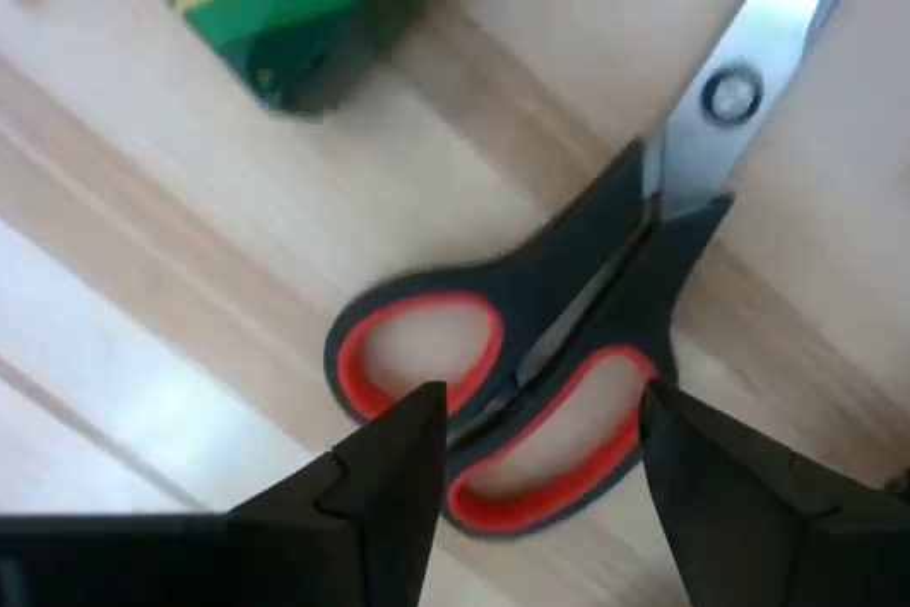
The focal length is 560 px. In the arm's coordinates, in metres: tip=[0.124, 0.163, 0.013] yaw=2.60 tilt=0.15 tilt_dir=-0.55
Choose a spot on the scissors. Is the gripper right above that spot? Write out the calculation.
Scissors: at (541, 385)
Spot straight below the gripper: (554, 351)
Gap right in the picture ≈ -0.003 m
Gap up in the picture ≈ -0.009 m
Picture right, in the arm's axes = (cos(yaw), sin(yaw)) = (cos(2.60), sin(2.60)) = (-0.857, 0.516)
Picture up, in the arm's axes = (-sin(yaw), cos(yaw)) = (-0.516, -0.857)
Move = gap right × picture right + gap up × picture up = -0.003 × (-0.857, 0.516) + (-0.009) × (-0.516, -0.857) = (0.007, 0.006) m
New position = tip + move = (0.124, 0.163) + (0.007, 0.006) = (0.131, 0.169) m
Distance to move = √(0.007² + 0.006²) = 0.009 m
Lined up (within 0.02 m)? 0.009 < 0.02, so yes
